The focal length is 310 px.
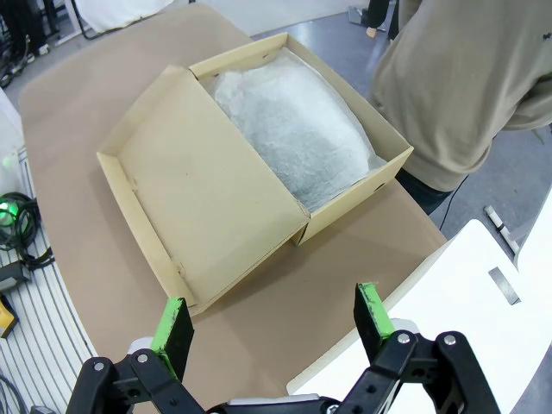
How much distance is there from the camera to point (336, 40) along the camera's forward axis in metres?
2.185

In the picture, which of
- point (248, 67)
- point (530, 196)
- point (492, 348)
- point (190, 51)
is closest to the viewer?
point (492, 348)

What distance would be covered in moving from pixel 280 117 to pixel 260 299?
0.920ft

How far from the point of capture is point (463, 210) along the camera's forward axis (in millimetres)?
1462

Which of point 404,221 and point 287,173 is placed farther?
point 404,221

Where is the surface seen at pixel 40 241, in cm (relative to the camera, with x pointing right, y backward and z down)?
(-55.6, -58.6, 6.6)

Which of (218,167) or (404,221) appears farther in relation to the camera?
(404,221)

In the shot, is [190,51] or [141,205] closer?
[141,205]

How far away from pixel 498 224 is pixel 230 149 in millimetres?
1654

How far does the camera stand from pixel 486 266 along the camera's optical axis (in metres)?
0.379

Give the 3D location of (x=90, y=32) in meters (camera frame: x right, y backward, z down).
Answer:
(-1.599, -2.011, -1.555)

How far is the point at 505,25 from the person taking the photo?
1.085ft

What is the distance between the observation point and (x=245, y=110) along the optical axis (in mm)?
494

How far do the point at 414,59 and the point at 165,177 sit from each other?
0.497 metres

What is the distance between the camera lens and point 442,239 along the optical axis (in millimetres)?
508

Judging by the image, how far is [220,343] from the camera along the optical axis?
417 mm

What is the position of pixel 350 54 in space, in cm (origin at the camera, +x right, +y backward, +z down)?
(56.1, -211.5, -120.6)

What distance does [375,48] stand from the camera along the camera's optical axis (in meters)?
2.197

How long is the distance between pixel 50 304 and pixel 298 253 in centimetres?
54.2

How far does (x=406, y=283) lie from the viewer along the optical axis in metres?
0.416

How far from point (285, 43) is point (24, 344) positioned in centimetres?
84.7

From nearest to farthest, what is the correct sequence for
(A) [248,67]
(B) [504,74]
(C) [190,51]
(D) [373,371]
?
(D) [373,371] → (B) [504,74] → (A) [248,67] → (C) [190,51]

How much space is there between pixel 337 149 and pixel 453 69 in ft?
0.872
